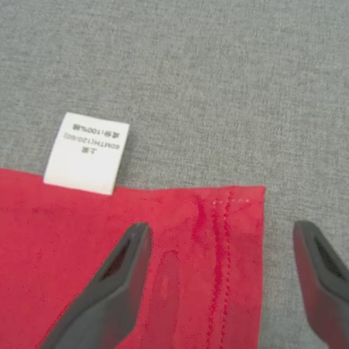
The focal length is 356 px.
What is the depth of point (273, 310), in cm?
13.0
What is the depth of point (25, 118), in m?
0.150
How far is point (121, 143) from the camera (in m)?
0.145
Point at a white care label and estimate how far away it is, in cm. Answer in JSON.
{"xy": [87, 154], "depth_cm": 14.2}
